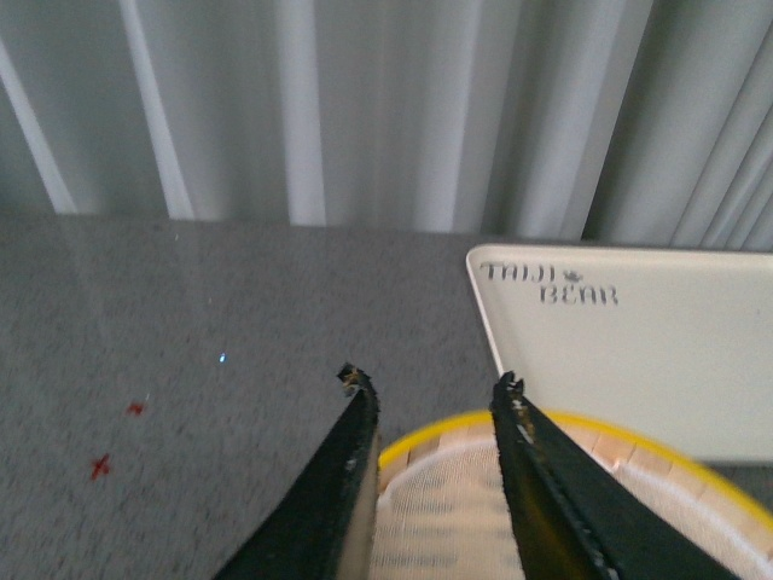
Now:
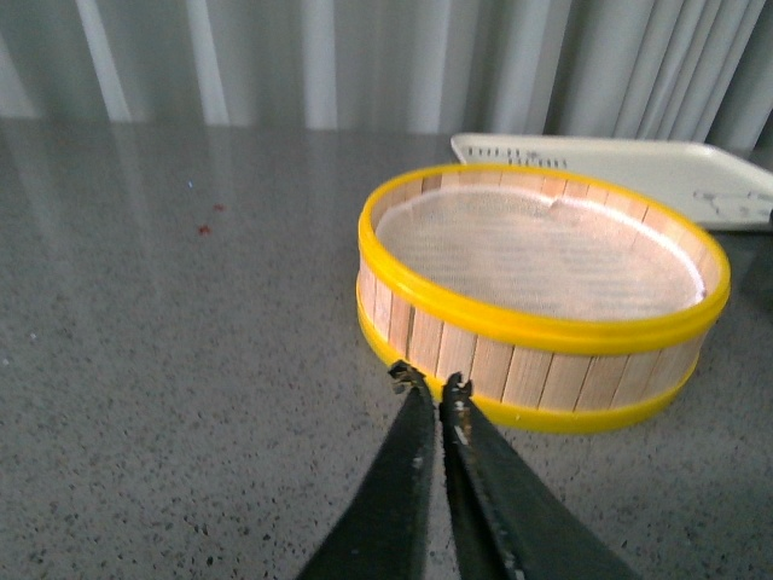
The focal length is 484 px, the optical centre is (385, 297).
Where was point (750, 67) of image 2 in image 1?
out of view
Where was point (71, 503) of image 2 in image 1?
out of view
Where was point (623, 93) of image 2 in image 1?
[689, 193]
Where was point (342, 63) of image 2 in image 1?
[332, 152]
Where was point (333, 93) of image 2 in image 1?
[322, 187]
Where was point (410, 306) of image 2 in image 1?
out of view
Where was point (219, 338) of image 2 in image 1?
out of view
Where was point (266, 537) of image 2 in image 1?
out of view
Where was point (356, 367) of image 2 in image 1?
out of view
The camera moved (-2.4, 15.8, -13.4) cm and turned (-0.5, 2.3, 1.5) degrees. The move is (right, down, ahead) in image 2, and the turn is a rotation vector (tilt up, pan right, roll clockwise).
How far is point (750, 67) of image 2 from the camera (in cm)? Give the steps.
In image 1: out of view, so can't triangulate
Depth by eye ≈ 68.1 cm
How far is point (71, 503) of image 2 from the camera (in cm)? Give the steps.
In image 1: out of view, so can't triangulate
Depth by eye ≈ 19.7 cm
